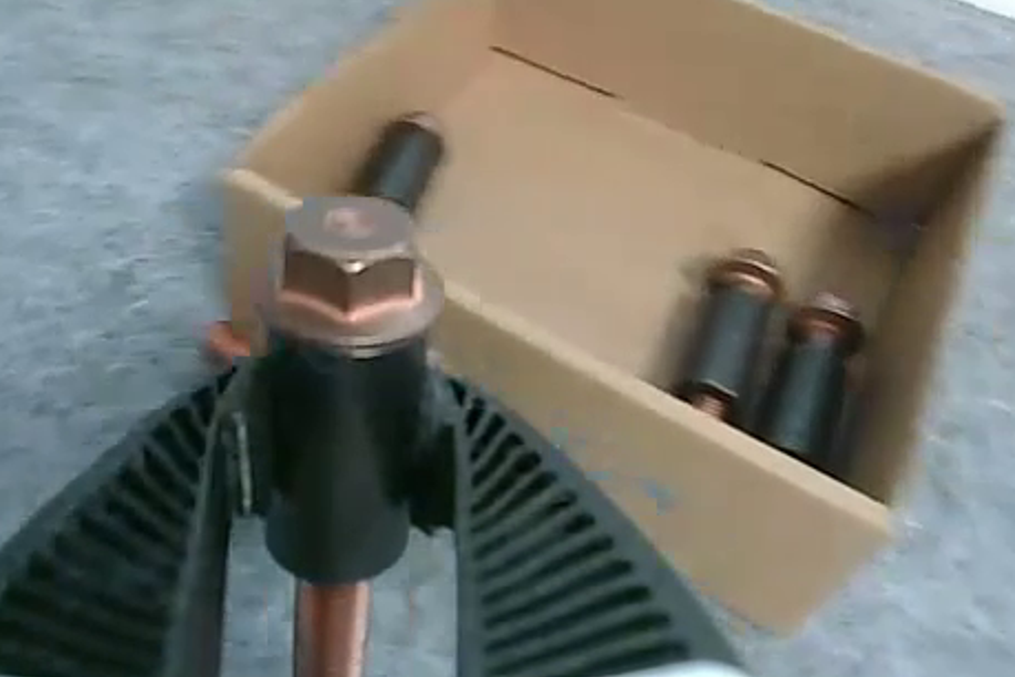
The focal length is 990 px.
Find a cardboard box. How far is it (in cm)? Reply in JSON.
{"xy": [646, 125], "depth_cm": 33.2}
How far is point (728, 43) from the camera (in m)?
0.304
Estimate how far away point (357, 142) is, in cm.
28.1
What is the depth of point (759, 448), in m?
0.189
